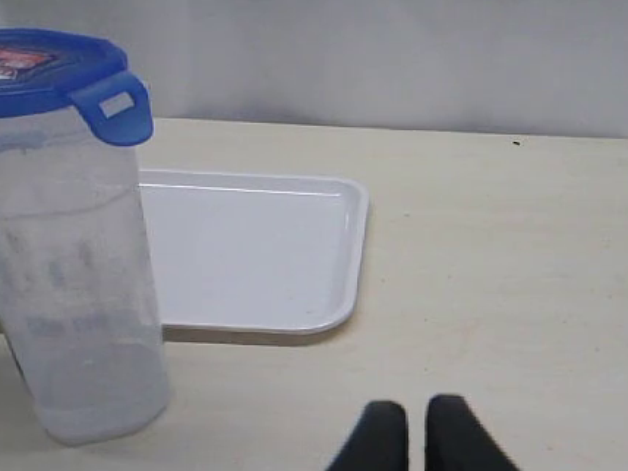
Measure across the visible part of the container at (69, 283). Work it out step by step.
Real size ≈ 19.3 cm
Edge pixels: (31, 30), (54, 437)
Size in pixels = √((54 - 31)² + (437 - 30)²) = 408 px
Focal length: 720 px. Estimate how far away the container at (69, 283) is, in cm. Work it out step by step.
Depth = focal length · real size / size in pixels = 720 · 19.3 / 408 = 34.1 cm
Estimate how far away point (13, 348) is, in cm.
33.5
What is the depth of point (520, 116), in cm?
73.6
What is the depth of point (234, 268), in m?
0.502
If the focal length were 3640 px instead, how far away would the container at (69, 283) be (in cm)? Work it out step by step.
Depth = focal length · real size / size in pixels = 3640 · 19.3 / 408 = 172.2 cm
